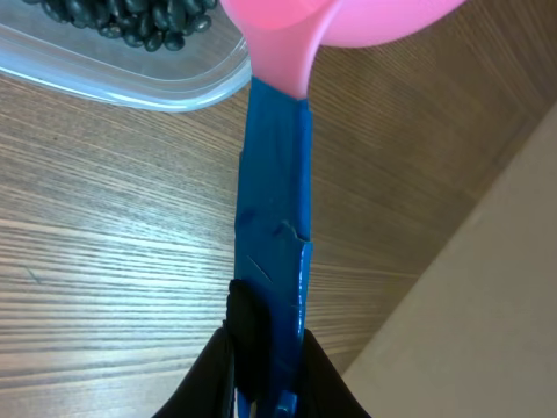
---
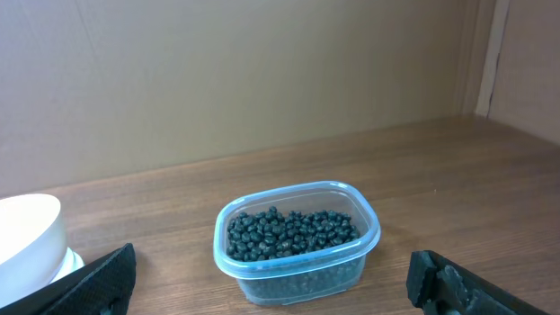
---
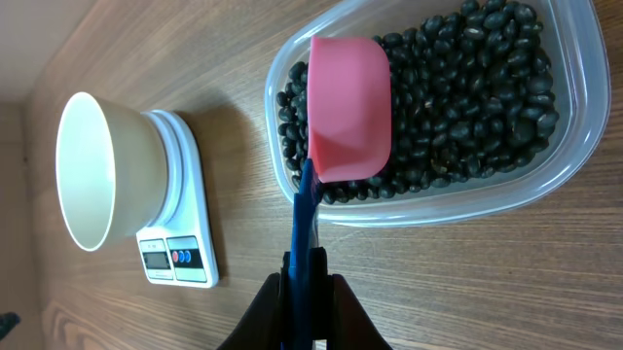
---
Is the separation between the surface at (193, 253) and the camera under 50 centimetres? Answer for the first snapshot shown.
yes

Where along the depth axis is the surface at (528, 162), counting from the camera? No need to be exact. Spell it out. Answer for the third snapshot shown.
fifteen centimetres

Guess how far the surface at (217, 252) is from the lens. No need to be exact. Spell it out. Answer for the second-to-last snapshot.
twenty-six centimetres

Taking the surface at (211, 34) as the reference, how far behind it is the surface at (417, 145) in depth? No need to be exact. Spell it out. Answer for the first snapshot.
eighteen centimetres

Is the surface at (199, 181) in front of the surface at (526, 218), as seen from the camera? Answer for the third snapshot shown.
no

